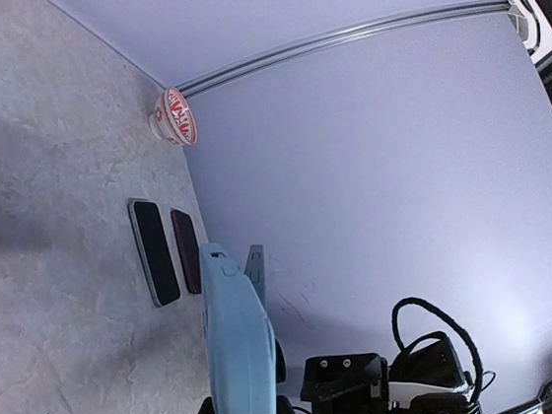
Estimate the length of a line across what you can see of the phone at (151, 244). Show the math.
True size ≈ 14.8 cm
Edge pixels: (140, 200), (167, 304)
Apparent size = √((167 − 140)² + (304 − 200)²) = 107 px
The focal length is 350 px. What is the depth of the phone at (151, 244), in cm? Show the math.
Distance from the camera = focal length × true size ÷ apparent size = 350 × 14.8 ÷ 107 = 48.4 cm
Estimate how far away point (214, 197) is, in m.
0.806
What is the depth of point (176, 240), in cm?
57.0
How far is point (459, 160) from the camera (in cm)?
66.4
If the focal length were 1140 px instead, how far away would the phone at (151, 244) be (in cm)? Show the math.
Distance from the camera = focal length × true size ÷ apparent size = 1140 × 14.8 ÷ 107 = 157.7 cm
